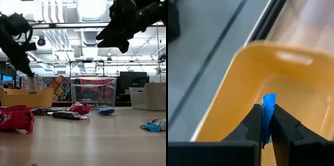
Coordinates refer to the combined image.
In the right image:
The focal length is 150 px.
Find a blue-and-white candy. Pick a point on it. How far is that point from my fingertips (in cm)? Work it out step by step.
Where the fingertips would meet: pixel (265, 110), depth ≈ 11.0 cm
Blue-and-white candy: pixel (267, 110), depth ≈ 9.2 cm
Ahead = object depth − fingertip depth = 9.2 − 11.0 = -1.8 cm
Right of the fingertips ≈ 0.0 cm
Down from the fingertips ≈ -0.3 cm
Total distance = √(ahead² + right² + down²) = √((-1.8)² + 0.0² + (-0.3)²) = 1.8 cm
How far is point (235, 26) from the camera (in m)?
1.57
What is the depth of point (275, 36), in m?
0.28
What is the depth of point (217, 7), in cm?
182.1
